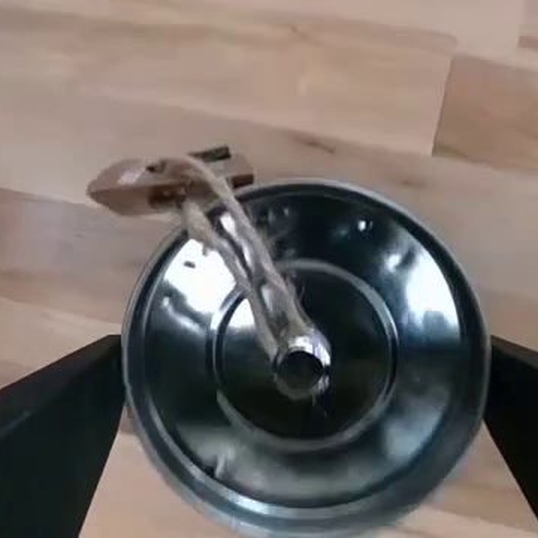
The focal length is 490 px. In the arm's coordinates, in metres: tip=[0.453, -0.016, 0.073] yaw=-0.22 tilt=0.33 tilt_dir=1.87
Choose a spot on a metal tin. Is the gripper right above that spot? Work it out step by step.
Metal tin: at (298, 468)
Where the gripper would land: (315, 354)
Offset right in the image ≈ -0.003 m
Offset up in the image ≈ -0.020 m
Image right, in the arm's axes = (cos(yaw), sin(yaw)) = (cos(-0.22), sin(-0.22)) = (0.976, -0.218)
Image up, in the arm's axes = (-sin(yaw), cos(yaw)) = (0.218, 0.976)
Move = offset right × image right + offset up × image up = -0.003 × (0.976, -0.218) + (-0.020) × (0.218, 0.976) = (-0.007, -0.019) m
New position = tip + move = (0.453, -0.016) + (-0.007, -0.019) = (0.446, -0.035) m
Length of the move = √((-0.007)² + (-0.019)²) = 0.02025 m
Lined up (within 0.02 m)? 0.02025 ≥ 0.02, so no
